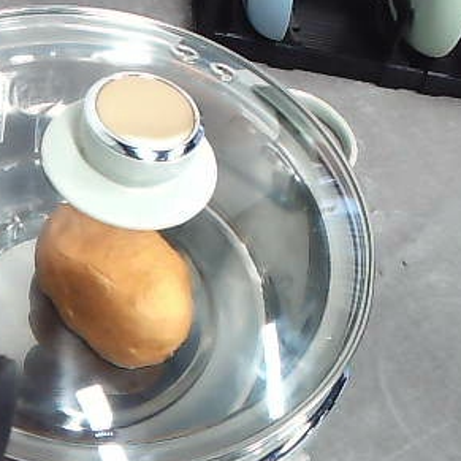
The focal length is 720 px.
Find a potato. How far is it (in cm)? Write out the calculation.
Position in the image: (116, 284)
Edges: (37, 270), (192, 315)
Size in the image = √((192 − 37)² + (315 − 270)²) = 161 px
Physical size ≈ 7.9 cm
Distance = focal length × physical size ÷ size in the image = 720 × 7.9 ÷ 161 = 35.3 cm
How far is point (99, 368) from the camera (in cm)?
37.6
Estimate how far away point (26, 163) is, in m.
0.40
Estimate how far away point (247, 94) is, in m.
0.39
